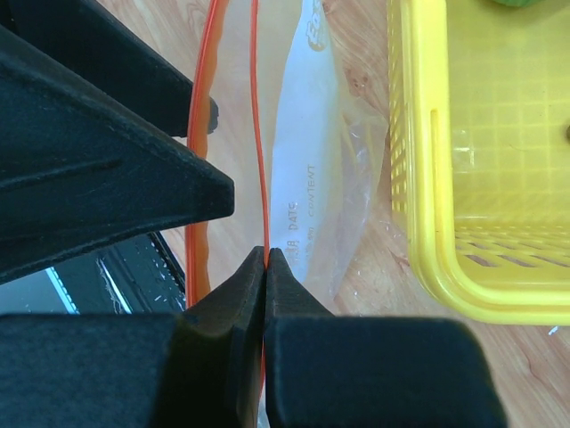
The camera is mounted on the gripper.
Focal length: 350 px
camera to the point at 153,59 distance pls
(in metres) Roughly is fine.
about 0.13 m

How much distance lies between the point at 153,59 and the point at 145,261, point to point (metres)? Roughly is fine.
about 0.30 m

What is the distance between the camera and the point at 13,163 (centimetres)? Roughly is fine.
about 7 cm

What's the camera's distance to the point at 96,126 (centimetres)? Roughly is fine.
about 8 cm

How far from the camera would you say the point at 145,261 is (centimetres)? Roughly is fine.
about 39 cm

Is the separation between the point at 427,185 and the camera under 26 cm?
yes

